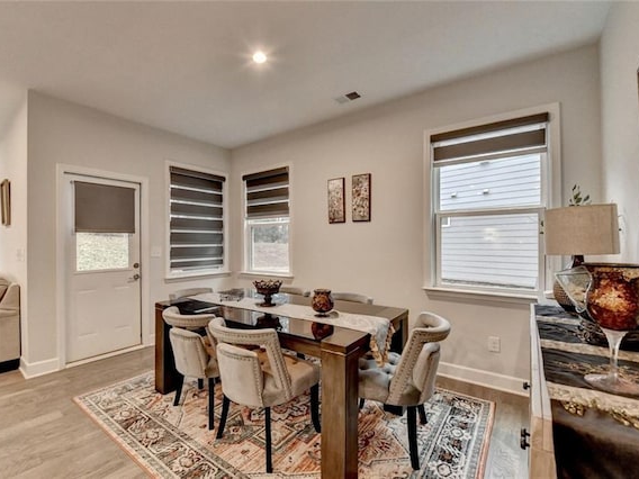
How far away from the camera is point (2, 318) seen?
304 cm

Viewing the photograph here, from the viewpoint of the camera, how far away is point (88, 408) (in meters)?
2.38

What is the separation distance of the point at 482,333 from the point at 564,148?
1.67 meters

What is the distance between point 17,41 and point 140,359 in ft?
10.0

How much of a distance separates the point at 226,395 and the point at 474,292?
7.33ft

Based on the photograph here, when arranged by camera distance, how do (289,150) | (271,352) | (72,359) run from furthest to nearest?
(289,150)
(72,359)
(271,352)

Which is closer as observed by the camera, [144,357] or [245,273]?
[144,357]

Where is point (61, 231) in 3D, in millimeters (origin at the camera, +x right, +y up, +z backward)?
(-2692, 88, -3175)

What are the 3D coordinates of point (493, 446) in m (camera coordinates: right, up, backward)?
(1.08, -1.29, -1.96)

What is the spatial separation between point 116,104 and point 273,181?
199 cm

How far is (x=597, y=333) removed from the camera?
1288mm

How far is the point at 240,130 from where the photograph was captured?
4.16 meters

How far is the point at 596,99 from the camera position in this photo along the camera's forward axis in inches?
94.6

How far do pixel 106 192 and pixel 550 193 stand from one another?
4457 millimetres

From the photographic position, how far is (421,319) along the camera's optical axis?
6.55ft

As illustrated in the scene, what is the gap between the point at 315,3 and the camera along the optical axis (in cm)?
198

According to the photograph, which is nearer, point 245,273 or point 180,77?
point 180,77

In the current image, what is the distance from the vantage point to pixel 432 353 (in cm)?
171

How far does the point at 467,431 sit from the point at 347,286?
6.03 ft

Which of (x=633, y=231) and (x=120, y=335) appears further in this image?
(x=120, y=335)

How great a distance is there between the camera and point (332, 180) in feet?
12.3

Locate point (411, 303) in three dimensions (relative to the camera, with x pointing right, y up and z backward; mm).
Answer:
(936, -652, -3212)

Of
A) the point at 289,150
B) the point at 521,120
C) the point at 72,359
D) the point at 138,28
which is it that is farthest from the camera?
the point at 289,150
